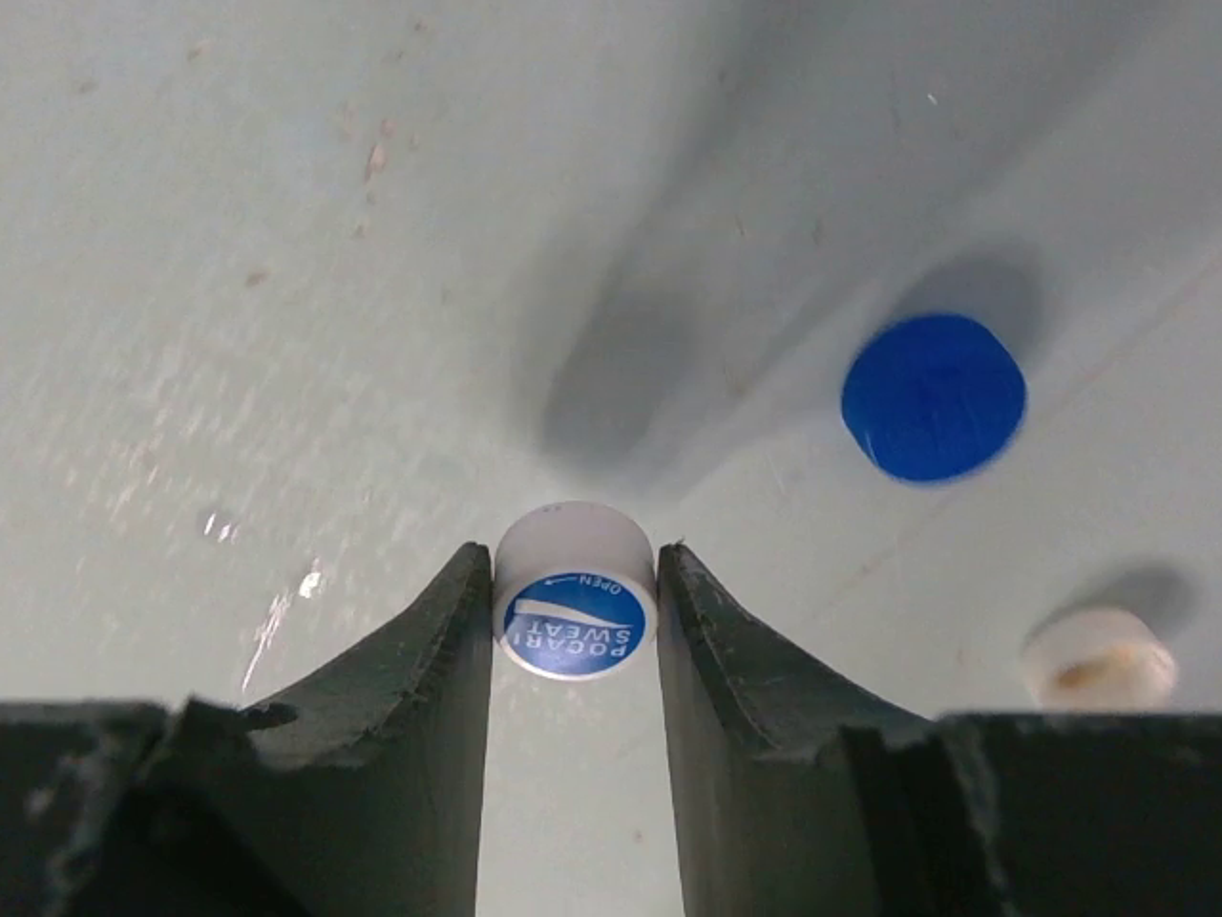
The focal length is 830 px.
**Direction check: does moving the blue cap at x=934, y=390 to the white bottle cap at x=575, y=574 mean going left or right in the image?**
left

**Would the blue cap at x=934, y=390 be narrow enough to fit between fingers spread 6 cm apart? (yes/no)**
yes

**On the screen, to get to the blue cap at x=934, y=390, which vertical direction does the white bottle cap at x=575, y=574 need to take?**
up

